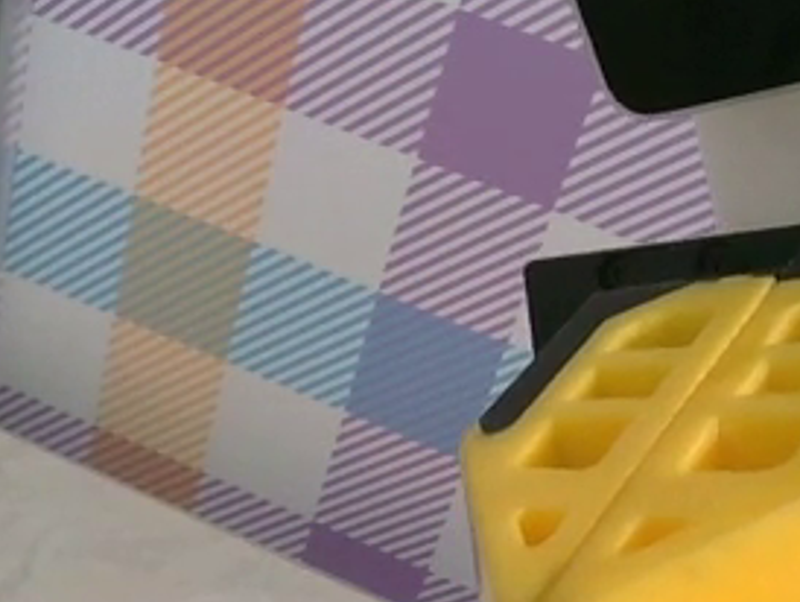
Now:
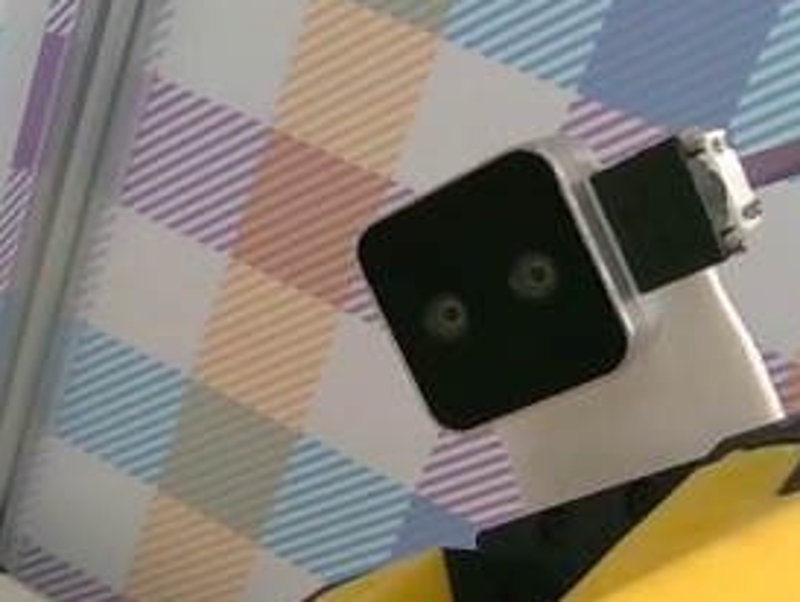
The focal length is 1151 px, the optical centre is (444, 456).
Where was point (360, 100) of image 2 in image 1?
out of view
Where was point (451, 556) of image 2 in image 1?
moved
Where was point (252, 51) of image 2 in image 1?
out of view
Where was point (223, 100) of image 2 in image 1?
out of view
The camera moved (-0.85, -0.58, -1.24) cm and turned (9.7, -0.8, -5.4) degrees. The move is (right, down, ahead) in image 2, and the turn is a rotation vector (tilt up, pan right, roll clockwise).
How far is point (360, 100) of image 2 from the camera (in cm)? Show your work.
Match in image 1: out of view, so can't triangulate
Estimated depth ≈ 70.3 cm
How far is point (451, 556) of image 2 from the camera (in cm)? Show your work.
Match in image 1: it moved, so can't triangulate
Estimated depth ≈ 18.5 cm
